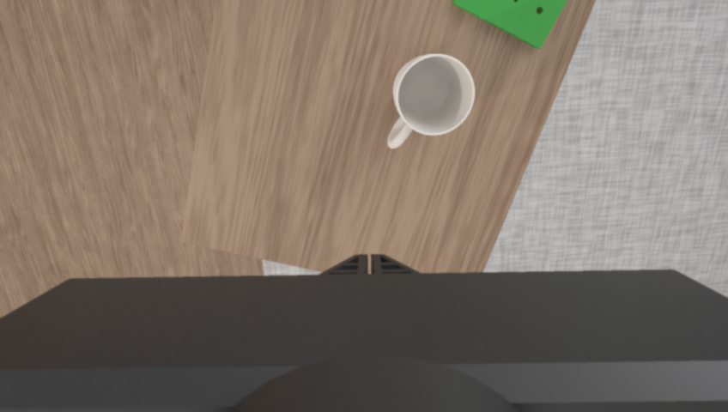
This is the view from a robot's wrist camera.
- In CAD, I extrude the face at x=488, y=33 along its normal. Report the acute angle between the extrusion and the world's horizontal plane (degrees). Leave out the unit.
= 90
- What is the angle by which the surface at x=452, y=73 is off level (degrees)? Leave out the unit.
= 84
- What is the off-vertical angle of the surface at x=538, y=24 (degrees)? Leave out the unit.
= 90
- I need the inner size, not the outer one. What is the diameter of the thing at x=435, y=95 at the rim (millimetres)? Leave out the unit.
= 77
